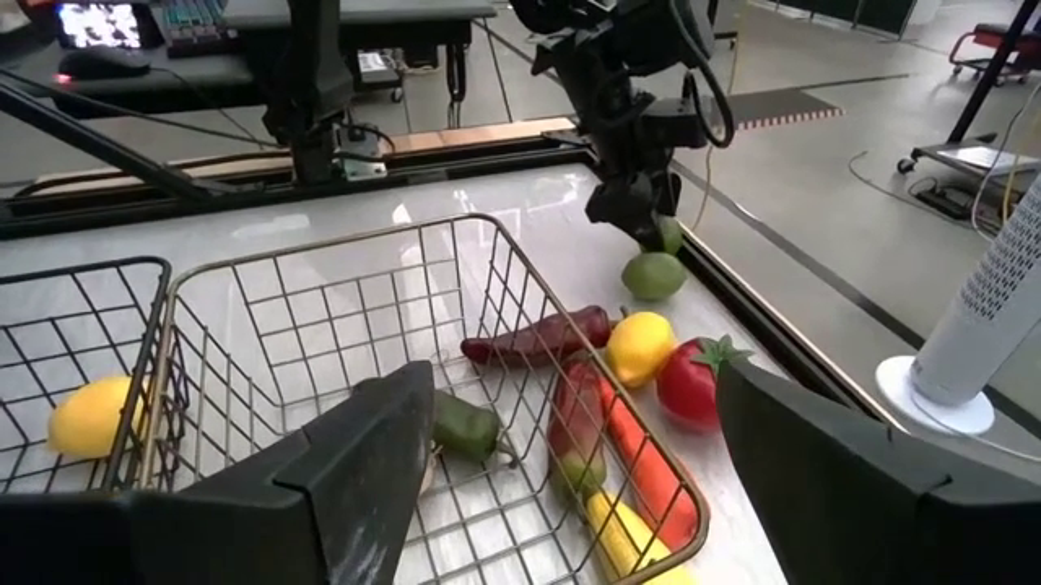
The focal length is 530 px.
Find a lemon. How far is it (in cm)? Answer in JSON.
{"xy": [85, 416], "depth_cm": 34.5}
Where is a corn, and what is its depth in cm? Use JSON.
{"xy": [627, 535], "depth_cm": 27.9}
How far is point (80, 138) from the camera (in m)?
0.56
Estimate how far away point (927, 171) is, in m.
2.73
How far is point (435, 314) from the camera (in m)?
0.51
